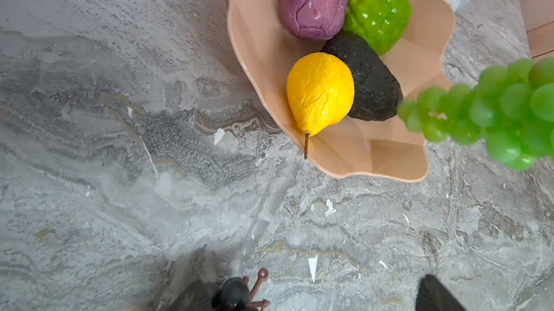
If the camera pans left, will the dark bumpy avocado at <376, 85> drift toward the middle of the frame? no
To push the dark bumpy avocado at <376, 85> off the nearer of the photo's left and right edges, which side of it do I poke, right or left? left
